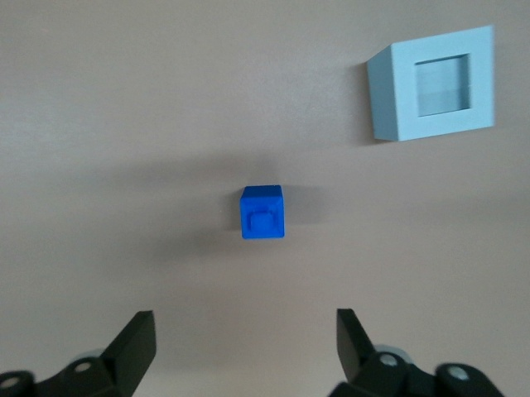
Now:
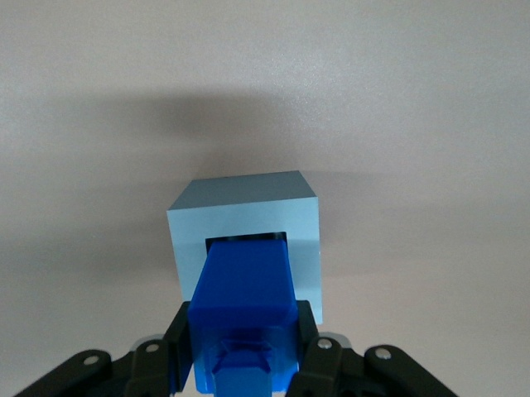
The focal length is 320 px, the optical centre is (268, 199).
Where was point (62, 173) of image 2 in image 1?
[276, 62]
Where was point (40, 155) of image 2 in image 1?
[262, 50]
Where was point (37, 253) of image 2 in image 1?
[253, 127]
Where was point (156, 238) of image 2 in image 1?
[341, 109]
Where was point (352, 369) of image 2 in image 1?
on the gripper
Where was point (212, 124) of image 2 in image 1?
[384, 17]
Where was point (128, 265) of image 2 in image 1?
[319, 133]
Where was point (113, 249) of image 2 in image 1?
[308, 120]
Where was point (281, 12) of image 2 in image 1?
out of view
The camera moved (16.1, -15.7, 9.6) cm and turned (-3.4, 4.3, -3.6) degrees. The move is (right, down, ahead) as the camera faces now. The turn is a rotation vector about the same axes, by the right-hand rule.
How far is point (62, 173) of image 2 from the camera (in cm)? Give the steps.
In image 1: (276, 62)
Lens distortion: small
Corrected for the turn = (276, 62) rotated by (3.4, -4.3, 3.6) degrees = (261, 39)
Disparity in x = 261 − 62 = 199 px
Pixels from centre = 261 − 268 = -7 px
Depth = (focal length × move right − pixels from centre × move ahead) / disparity = (320 × 16.1 − (-7) × 9.6) / 199 = (5152 − (-67.2)) / 199 = 5219.2 / 199 = 26.2 cm
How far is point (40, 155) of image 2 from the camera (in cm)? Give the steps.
In image 1: (262, 50)
Lens distortion: small
Corrected for the turn = (262, 50) rotated by (3.4, -4.3, 3.6) degrees = (248, 25)
Disparity in x = 248 − 40 = 208 px
Pixels from centre = 248 − 268 = -20 px
Depth = (focal length × move right − pixels from centre × move ahead) / disparity = (320 × 16.1 − (-20) × 9.6) / 208 = (5152 − (-192)) / 208 = 5344 / 208 = 25.7 cm
